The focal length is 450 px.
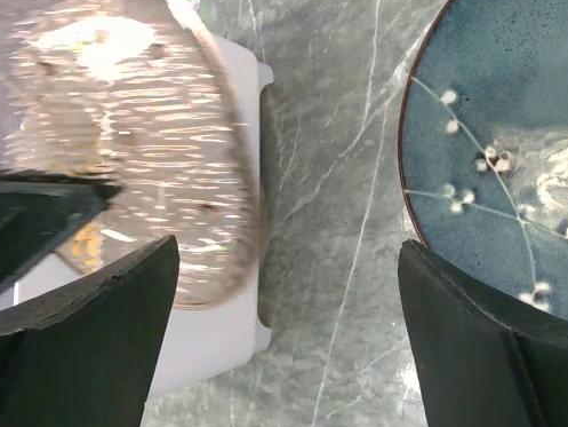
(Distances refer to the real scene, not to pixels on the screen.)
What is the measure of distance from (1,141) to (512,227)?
0.826 ft

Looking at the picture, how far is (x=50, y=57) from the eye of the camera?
180mm

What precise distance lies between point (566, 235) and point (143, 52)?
0.673ft

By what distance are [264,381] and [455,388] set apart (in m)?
0.372

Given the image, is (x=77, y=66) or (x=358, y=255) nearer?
(x=77, y=66)

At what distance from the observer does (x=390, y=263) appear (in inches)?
12.94

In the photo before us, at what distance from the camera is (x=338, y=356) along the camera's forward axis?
366 millimetres

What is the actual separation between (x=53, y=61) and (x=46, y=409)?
5.90 inches

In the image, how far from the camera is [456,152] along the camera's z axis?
0.251 metres

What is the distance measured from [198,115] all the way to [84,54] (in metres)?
0.055

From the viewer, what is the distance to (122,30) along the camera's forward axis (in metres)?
0.160

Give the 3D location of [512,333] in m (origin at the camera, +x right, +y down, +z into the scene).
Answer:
(0.037, 0.019, 0.071)

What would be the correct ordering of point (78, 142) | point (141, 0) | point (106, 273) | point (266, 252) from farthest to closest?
point (266, 252) > point (78, 142) > point (141, 0) > point (106, 273)

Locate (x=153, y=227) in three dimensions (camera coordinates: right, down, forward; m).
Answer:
(-0.059, 0.006, 0.208)

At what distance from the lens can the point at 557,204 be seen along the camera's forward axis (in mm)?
215

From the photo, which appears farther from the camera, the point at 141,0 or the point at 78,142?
the point at 78,142

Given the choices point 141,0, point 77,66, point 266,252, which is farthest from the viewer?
point 266,252

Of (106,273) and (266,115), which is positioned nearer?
(106,273)

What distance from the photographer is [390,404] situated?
326 mm

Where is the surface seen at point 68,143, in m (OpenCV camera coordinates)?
(-0.098, -0.032, 0.205)

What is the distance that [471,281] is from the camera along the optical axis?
0.339 ft

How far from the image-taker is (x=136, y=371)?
0.116m

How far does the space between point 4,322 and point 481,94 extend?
0.241m
